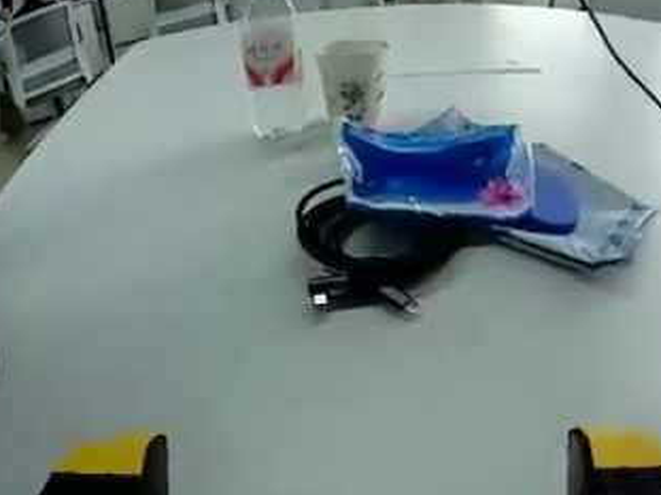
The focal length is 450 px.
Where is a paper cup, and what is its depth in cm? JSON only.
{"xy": [353, 77], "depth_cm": 39.6}
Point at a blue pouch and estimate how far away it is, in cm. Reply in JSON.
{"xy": [577, 207], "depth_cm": 31.3}
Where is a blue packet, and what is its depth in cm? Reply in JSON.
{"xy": [438, 168], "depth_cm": 30.9}
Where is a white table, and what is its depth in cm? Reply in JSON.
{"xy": [205, 436], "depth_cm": 19.3}
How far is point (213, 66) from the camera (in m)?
0.674
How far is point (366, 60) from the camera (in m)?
0.388
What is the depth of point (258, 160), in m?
0.403
